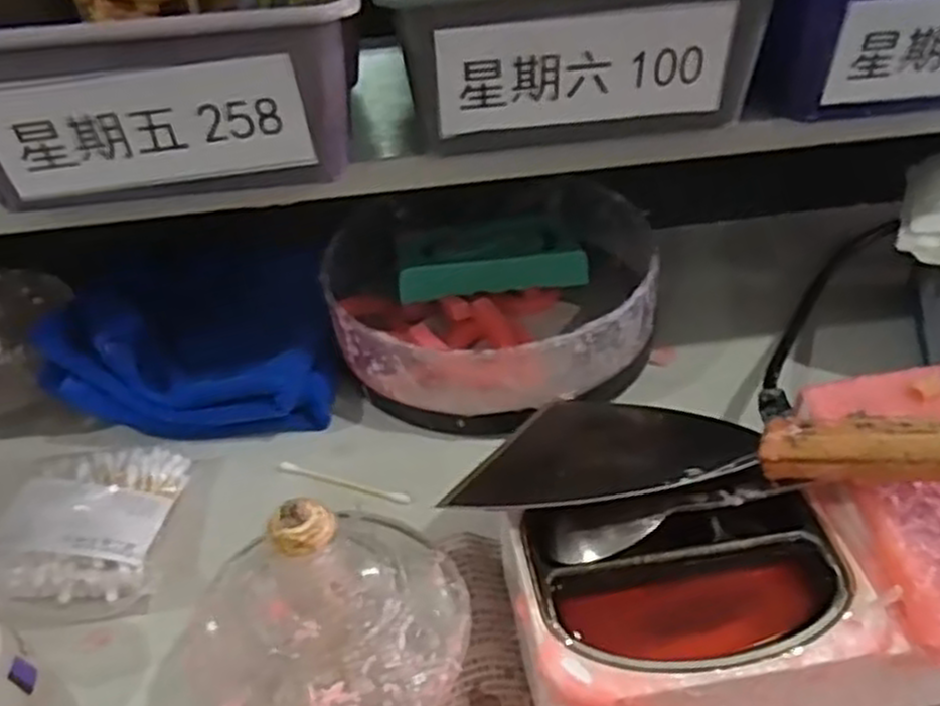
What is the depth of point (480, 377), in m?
0.422
